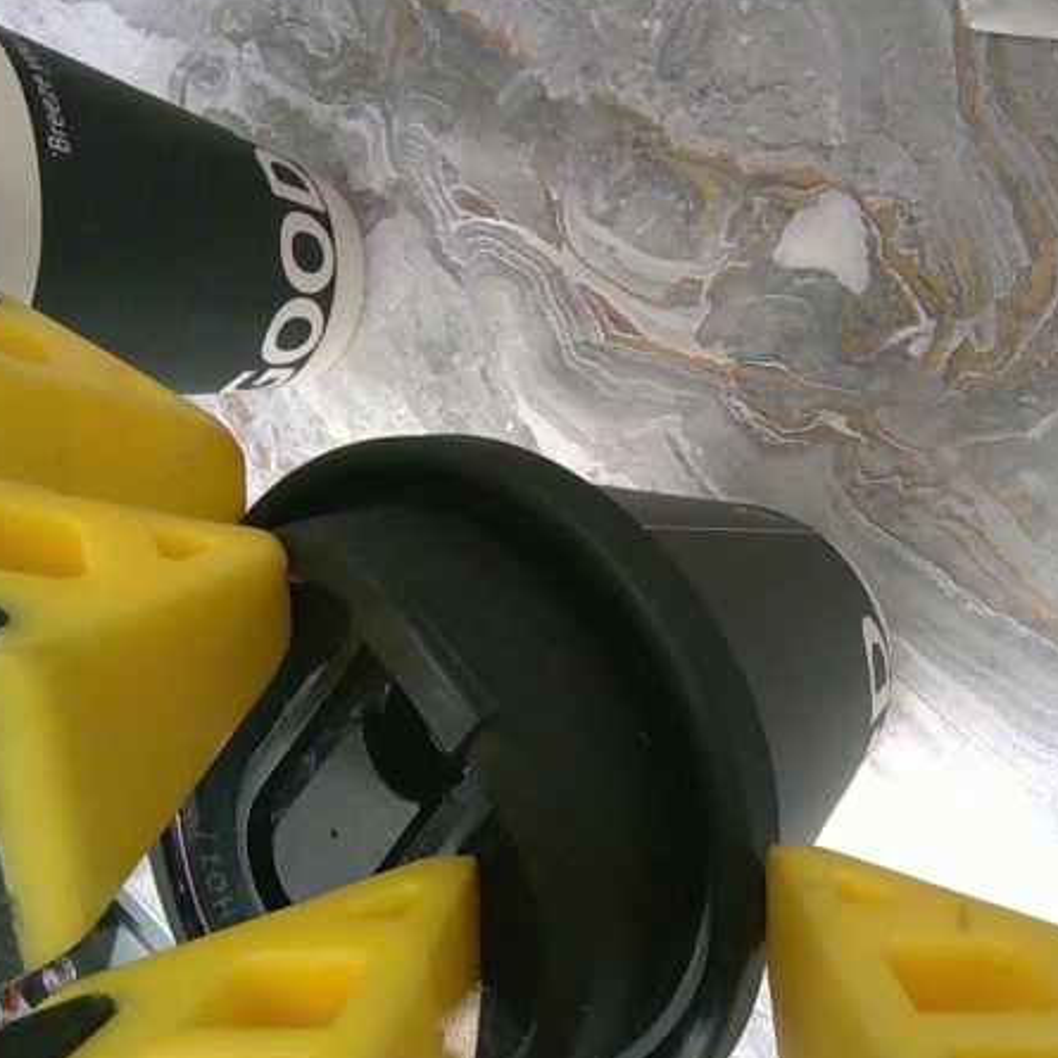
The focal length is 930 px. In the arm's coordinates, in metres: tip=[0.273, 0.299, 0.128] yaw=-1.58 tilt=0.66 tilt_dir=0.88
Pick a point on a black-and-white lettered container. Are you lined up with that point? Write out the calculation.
Black-and-white lettered container: at (189, 246)
Going straight down, the gripper lands at: (627, 894)
Offset right in the image: about -0.139 m
Offset up in the image: about 0.098 m
Image right, in the arm's axes = (cos(yaw), sin(yaw)) = (cos(-1.58), sin(-1.58)) = (-0.009, -1.000)
Image up, in the arm's axes = (-sin(yaw), cos(yaw)) = (1.000, -0.009)
Move = offset right * image right + offset up * image up = -0.139 * (-0.009, -1.000) + 0.098 * (1.000, -0.009) = (0.099, 0.138) m
Goal = tip + move = (0.273, 0.299) + (0.099, 0.138) = (0.372, 0.437) m
Distance to move = sqrt(0.099^2 + 0.138^2) = 0.170 m
Lined up (within 0.02 m)? 0.170 >= 0.02, so no
